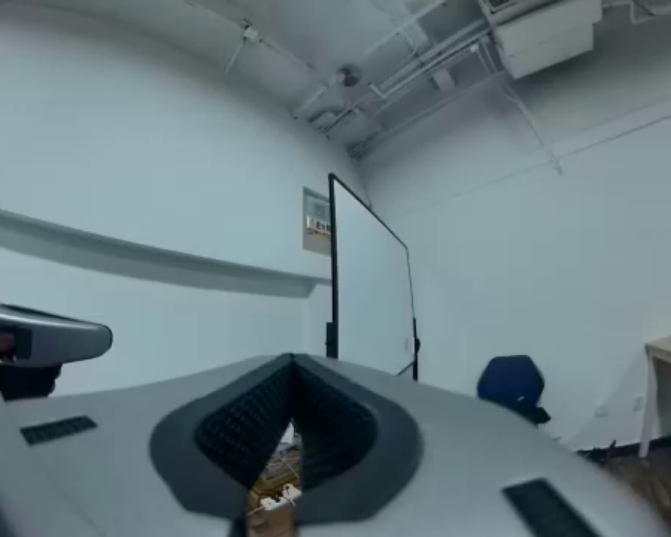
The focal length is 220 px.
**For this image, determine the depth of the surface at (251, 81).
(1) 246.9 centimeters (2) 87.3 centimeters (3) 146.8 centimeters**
(3)

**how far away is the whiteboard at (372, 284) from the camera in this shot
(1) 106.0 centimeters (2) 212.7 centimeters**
(1)

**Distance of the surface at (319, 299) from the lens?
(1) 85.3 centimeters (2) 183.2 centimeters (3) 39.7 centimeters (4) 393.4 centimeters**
(2)

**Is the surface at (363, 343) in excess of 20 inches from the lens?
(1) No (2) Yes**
(2)

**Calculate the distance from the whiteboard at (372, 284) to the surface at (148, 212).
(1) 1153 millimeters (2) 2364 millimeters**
(1)

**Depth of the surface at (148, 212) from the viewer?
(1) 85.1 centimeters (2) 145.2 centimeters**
(1)

